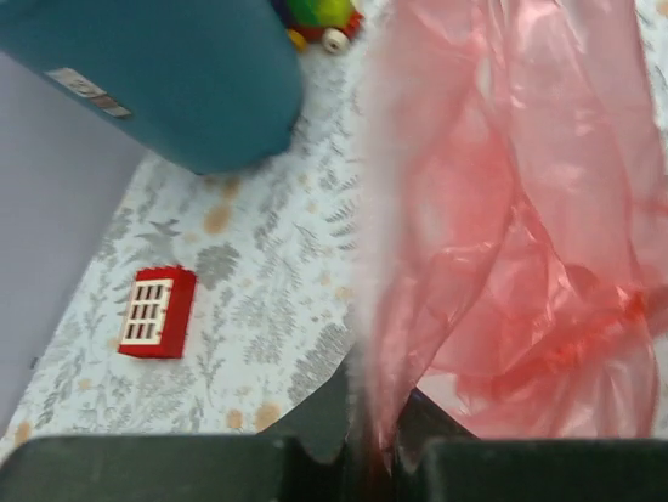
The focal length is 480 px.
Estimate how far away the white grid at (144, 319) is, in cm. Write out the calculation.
Physical span ≈ 7.2 cm
Endpoints: (139, 344), (153, 280)
Apparent span = sqrt((153 - 139)^2 + (344 - 280)^2) = 66 px
Distance from the camera = focal length * physical span / apparent span = 480 * 7.2 / 66 = 52.4 cm
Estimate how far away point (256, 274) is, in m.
0.519
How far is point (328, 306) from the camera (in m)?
0.474
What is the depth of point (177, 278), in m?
0.521
